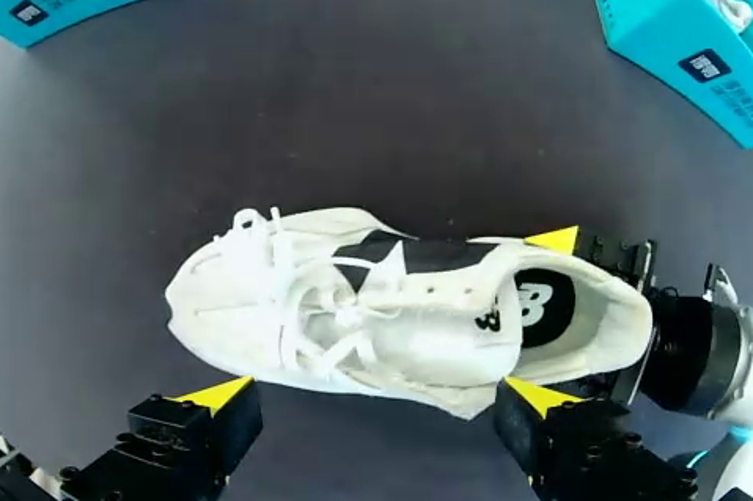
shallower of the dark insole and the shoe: The shoe.
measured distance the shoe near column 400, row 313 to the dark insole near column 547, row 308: 5 in.
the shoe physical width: 3 in.
